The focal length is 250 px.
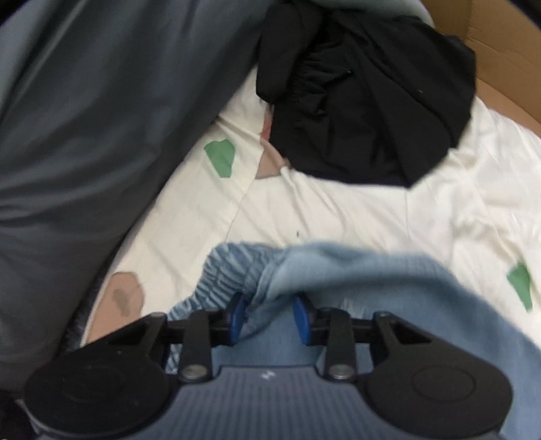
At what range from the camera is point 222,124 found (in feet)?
0.936

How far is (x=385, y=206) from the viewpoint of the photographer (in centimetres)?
20.4

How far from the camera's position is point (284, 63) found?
22.7 cm

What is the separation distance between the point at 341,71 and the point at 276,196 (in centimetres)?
15.5

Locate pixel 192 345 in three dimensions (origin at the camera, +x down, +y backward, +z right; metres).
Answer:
(0.036, -0.070, -0.024)

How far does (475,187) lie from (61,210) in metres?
0.422

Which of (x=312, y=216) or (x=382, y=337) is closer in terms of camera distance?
(x=382, y=337)

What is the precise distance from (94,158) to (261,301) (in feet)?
0.680

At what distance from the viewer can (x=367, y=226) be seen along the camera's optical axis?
0.204m

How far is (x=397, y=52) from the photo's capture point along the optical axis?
0.629 feet

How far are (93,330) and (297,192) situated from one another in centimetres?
27.7

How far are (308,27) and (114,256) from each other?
35.6 cm

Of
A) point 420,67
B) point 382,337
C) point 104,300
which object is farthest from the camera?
point 104,300

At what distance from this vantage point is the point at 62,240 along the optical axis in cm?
19.1

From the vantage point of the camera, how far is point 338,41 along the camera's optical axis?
0.713ft

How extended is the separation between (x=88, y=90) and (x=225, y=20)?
0.524 ft

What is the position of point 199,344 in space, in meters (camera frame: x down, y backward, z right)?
(0.035, -0.071, -0.022)

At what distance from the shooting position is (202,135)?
288 mm

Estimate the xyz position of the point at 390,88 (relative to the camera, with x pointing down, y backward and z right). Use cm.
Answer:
(-14.7, -20.2, 12.2)

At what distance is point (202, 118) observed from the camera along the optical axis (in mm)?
268

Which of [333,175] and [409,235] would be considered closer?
[409,235]

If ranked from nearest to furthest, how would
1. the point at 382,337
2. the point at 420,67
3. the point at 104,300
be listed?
1. the point at 382,337
2. the point at 420,67
3. the point at 104,300

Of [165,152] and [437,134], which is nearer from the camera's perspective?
[437,134]
